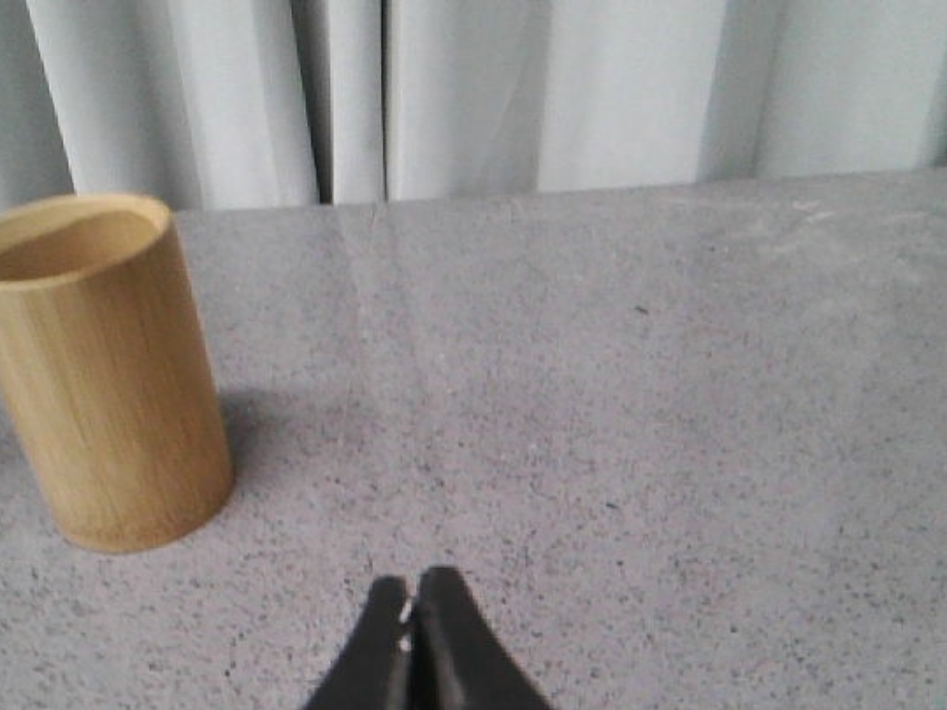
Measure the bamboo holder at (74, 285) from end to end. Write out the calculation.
Real size ~ 14.8 cm
Opposite edges: (44, 201), (175, 539)
Size in the image = sqrt((175 - 44)**2 + (539 - 201)**2) = 362 px
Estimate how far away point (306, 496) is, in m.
0.39
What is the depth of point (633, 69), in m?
0.63
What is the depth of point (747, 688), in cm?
29.3
